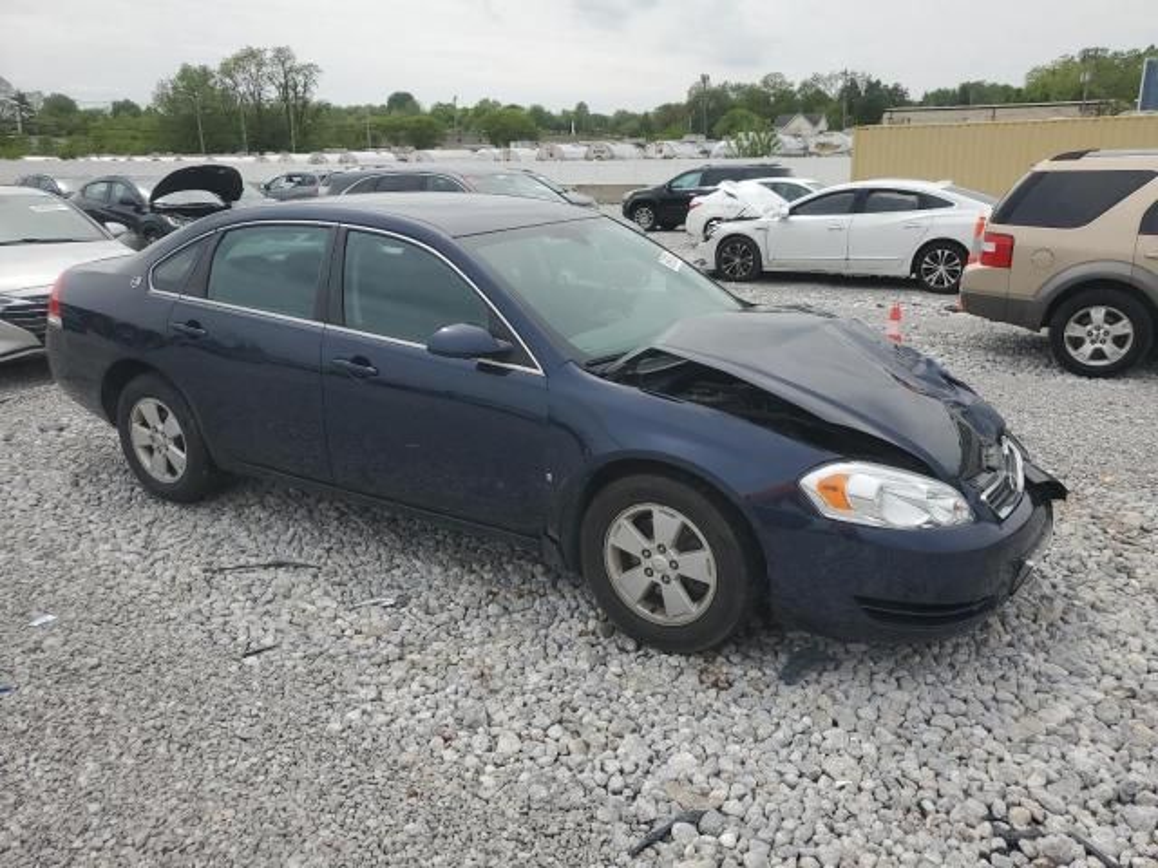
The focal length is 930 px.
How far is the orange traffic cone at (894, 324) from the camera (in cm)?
738.5
